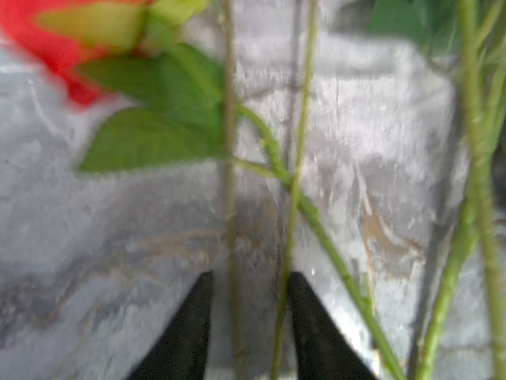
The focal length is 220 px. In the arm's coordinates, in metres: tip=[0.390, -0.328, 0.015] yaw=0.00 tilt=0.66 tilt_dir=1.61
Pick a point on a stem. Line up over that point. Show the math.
Stem: pixel (295, 188)
Going straight down, the gripper lands at: (250, 297)
Offset right in the image ≈ 0.020 m
Offset up in the image ≈ 0.044 m
Image right, in the arm's axes = (cos(yaw), sin(yaw)) = (cos(0.00), sin(0.00)) = (1.000, 0.000)
Image up, in the arm's axes = (-sin(yaw), cos(yaw)) = (0.000, 1.000)
Move = offset right * image right + offset up * image up = 0.020 * (1.000, 0.000) + 0.044 * (0.000, 1.000) = (0.020, 0.044) m
New position = tip + move = (0.390, -0.328) + (0.020, 0.044) = (0.410, -0.284) m
Length of the move = sqrt(0.020^2 + 0.044^2) = 0.048 m
Lined up to begin with (within 0.02 m)? 0.048 >= 0.02, so no
